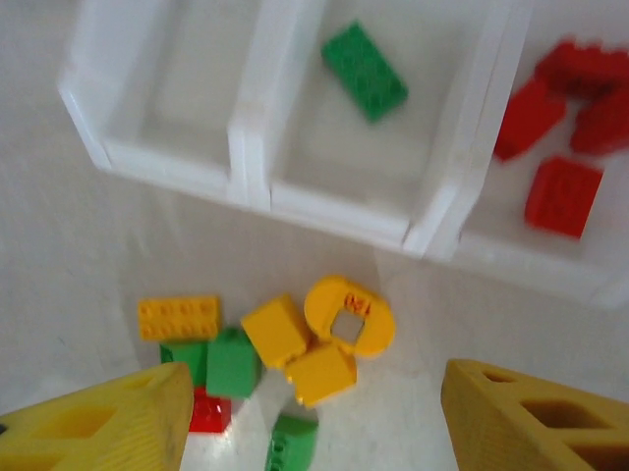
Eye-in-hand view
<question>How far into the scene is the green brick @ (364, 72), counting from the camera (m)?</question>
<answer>Depth: 0.26 m.</answer>
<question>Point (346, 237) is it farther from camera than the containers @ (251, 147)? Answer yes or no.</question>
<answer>yes</answer>
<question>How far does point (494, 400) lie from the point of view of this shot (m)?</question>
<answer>0.07 m.</answer>
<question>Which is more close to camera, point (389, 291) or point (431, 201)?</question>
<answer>Looks like point (431, 201).</answer>
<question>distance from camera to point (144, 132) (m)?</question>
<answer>About 0.30 m from the camera.</answer>
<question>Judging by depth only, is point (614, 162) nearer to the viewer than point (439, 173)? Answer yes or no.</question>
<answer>no</answer>
